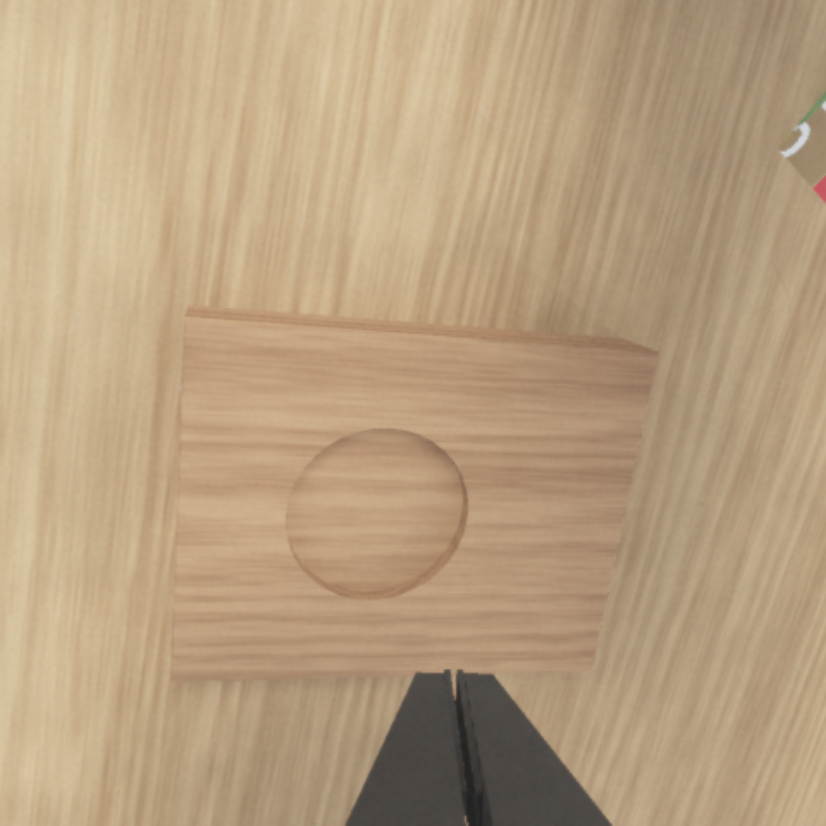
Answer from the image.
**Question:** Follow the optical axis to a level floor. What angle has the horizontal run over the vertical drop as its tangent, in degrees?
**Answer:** 22

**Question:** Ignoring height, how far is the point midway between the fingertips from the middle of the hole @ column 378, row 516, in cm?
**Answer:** 0.3

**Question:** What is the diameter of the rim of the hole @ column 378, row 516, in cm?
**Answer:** 4.2

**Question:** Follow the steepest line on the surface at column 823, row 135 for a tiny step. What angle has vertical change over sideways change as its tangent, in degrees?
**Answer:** 14

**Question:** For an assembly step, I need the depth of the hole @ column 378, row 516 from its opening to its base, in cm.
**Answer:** 0.4

